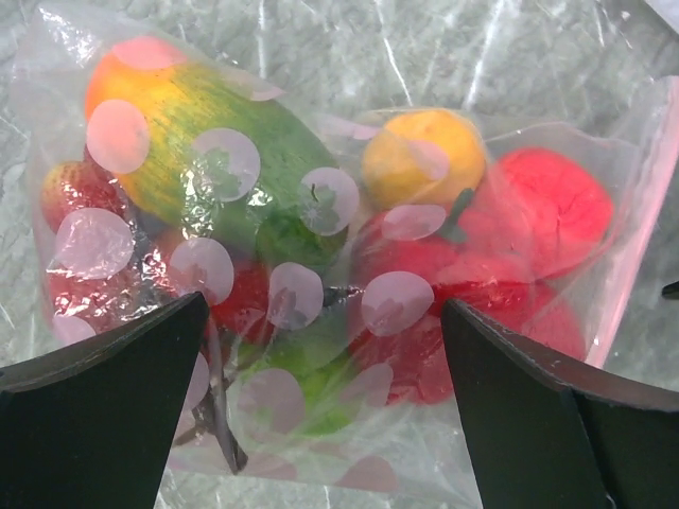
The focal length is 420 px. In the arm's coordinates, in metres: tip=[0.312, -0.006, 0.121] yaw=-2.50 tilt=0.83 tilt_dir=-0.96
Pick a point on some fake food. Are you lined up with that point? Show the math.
Fake food: pixel (224, 139)
Spot straight below the gripper: (321, 306)
Gap right in the image ≈ -0.034 m
Gap up in the image ≈ 0.059 m
Image right, in the arm's axes = (cos(yaw), sin(yaw)) = (cos(-2.50), sin(-2.50)) = (-0.801, -0.598)
Image up, in the arm's axes = (-sin(yaw), cos(yaw)) = (0.598, -0.801)
Move = gap right × image right + gap up × image up = -0.034 × (-0.801, -0.598) + 0.059 × (0.598, -0.801) = (0.063, -0.027) m
Goal = tip + move = (0.312, -0.006) + (0.063, -0.027) = (0.375, -0.033) m
Length of the move = √(0.063² + (-0.027)²) = 0.069 m
Lined up (within 0.02 m)? 0.069 ≥ 0.02, so no
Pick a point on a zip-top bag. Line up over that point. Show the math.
Zip-top bag: pixel (319, 266)
Spot straight below the gripper: (321, 306)
Gap right in the image ≈ -0.001 m
Gap up in the image ≈ 0.015 m
Image right, in the arm's axes = (cos(yaw), sin(yaw)) = (cos(-2.50), sin(-2.50)) = (-0.801, -0.598)
Image up, in the arm's axes = (-sin(yaw), cos(yaw)) = (0.598, -0.801)
Move = gap right × image right + gap up × image up = -0.001 × (-0.801, -0.598) + 0.015 × (0.598, -0.801) = (0.010, -0.011) m
Goal = tip + move = (0.312, -0.006) + (0.010, -0.011) = (0.322, -0.017) m
Length of the move = √(0.010² + (-0.011)²) = 0.015 m
Already lined up (within 0.02 m)? 0.015 < 0.02, so yes
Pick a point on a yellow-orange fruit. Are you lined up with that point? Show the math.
Yellow-orange fruit: pixel (423, 158)
Spot straight below the gripper: (321, 306)
Gap right in the image ≈ 0.043 m
Gap up in the image ≈ 0.060 m
Image right, in the arm's axes = (cos(yaw), sin(yaw)) = (cos(-2.50), sin(-2.50)) = (-0.801, -0.598)
Image up, in the arm's axes = (-sin(yaw), cos(yaw)) = (0.598, -0.801)
Move = gap right × image right + gap up × image up = 0.043 × (-0.801, -0.598) + 0.060 × (0.598, -0.801) = (0.001, -0.074) m
Goal = tip + move = (0.312, -0.006) + (0.001, -0.074) = (0.313, -0.080) m
Length of the move = √(0.001² + (-0.074)²) = 0.074 m
Lined up (within 0.02 m)? 0.074 ≥ 0.02, so no
